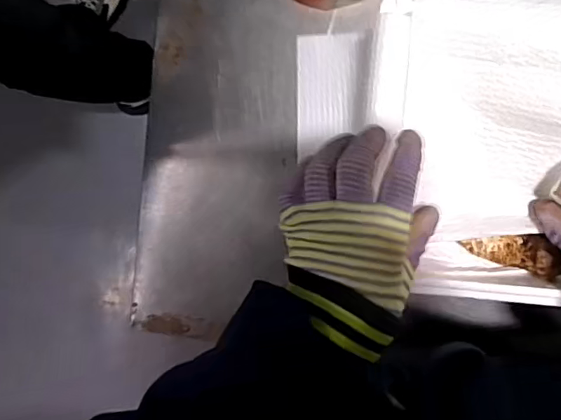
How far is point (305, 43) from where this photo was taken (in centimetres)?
49.2

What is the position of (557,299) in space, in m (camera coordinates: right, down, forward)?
(0.206, 0.068, 0.352)

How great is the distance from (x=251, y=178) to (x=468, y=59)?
26.5cm

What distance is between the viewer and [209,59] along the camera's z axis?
0.534m

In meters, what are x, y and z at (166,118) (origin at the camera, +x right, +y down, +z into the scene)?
(-0.112, -0.097, 0.551)

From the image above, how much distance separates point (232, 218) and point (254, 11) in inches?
8.41

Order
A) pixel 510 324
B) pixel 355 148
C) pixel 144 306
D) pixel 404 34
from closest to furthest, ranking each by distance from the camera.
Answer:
pixel 355 148 → pixel 404 34 → pixel 510 324 → pixel 144 306

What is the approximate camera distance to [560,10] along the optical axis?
0.314 meters

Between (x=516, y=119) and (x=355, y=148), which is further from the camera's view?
(x=516, y=119)

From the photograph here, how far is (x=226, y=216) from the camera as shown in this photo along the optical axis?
0.558m

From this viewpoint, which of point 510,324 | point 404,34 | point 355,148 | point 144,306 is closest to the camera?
point 355,148

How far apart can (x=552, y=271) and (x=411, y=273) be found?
11.7cm

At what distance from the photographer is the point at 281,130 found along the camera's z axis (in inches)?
20.34

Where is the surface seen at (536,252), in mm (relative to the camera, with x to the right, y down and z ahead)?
(194, 33, 359)

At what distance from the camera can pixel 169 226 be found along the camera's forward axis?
1.893 feet

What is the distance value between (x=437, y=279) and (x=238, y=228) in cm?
24.9

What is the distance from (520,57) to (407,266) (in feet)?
0.557

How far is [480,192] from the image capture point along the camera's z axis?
381 millimetres

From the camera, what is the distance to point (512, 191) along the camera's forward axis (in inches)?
14.73

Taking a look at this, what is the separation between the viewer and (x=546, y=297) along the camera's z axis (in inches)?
13.98

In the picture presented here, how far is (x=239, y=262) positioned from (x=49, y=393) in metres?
1.677

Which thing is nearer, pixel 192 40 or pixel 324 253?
pixel 324 253
